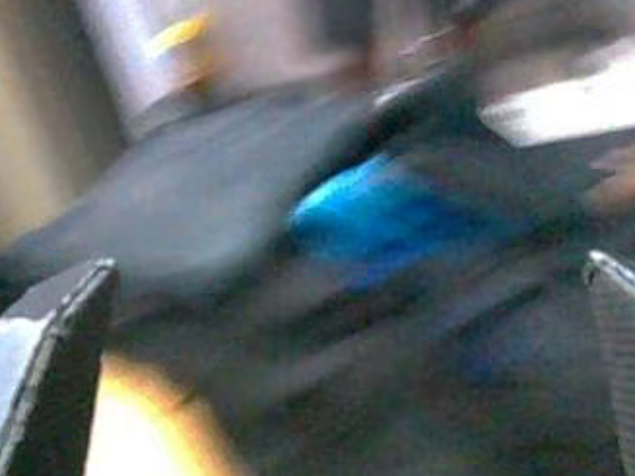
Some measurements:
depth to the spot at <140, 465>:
25.4 cm
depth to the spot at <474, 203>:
32.0 cm
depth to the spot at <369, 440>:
25.2 cm
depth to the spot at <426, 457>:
24.8 cm
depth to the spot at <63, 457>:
8.3 cm
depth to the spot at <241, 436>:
25.2 cm
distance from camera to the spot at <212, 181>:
33.3 cm
